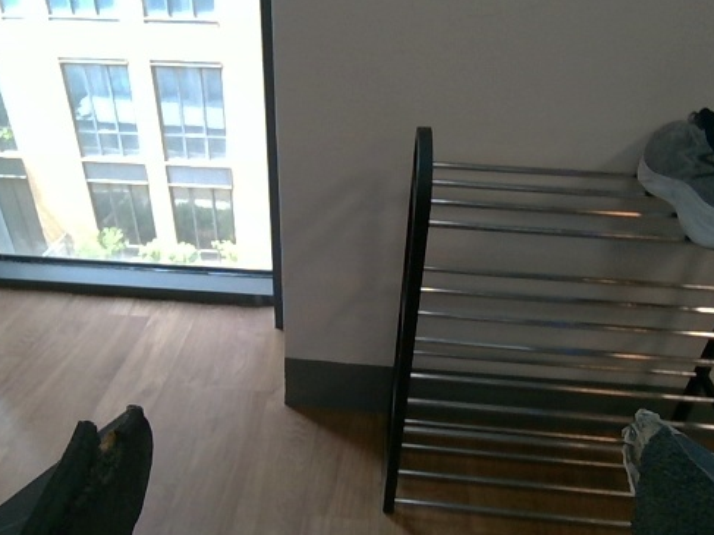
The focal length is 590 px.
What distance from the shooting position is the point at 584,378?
88.9 cm

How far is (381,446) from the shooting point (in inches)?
35.30

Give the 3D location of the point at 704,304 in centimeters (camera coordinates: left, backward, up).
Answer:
(-47.1, -80.8, -5.1)

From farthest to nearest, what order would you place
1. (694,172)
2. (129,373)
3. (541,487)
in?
(129,373), (541,487), (694,172)

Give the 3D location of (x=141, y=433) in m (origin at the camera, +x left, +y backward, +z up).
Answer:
(0.034, -0.090, -0.026)

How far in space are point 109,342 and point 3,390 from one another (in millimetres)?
204

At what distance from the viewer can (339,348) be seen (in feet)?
3.016

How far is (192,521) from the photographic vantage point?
771 mm

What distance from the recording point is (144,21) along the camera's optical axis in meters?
1.117

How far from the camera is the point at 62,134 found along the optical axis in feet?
4.133

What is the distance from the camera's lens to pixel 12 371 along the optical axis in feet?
3.430

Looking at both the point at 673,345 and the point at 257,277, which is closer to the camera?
the point at 673,345

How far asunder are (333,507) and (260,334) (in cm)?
44.0

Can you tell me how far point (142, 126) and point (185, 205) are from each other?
0.191 meters

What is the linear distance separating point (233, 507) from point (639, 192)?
2.191ft

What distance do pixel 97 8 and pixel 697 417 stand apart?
124.1cm

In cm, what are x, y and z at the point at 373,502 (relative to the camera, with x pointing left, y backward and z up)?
(-2.3, -80.6, -33.1)

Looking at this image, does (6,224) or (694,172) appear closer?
(694,172)

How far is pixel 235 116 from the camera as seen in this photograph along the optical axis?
47.51 inches

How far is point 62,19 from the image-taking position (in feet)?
3.707

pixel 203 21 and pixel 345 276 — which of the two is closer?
pixel 345 276

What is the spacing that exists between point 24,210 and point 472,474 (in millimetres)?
1178

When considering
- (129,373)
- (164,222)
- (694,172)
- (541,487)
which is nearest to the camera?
(694,172)
